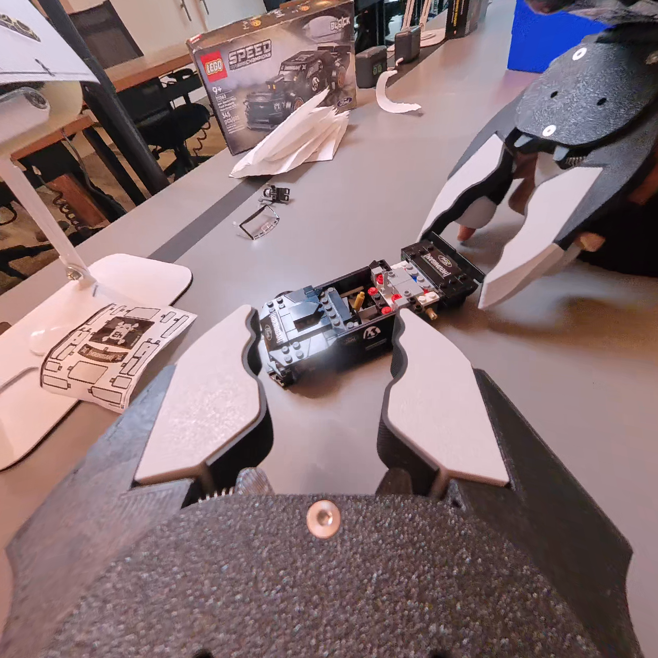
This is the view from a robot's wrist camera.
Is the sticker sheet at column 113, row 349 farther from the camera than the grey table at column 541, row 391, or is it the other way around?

The sticker sheet.

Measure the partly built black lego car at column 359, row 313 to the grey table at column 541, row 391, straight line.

4.9 inches.

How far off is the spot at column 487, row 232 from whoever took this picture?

10.3 inches.

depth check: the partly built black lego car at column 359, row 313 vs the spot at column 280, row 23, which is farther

The spot at column 280, row 23.

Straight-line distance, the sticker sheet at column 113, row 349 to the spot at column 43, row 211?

5.8 inches.

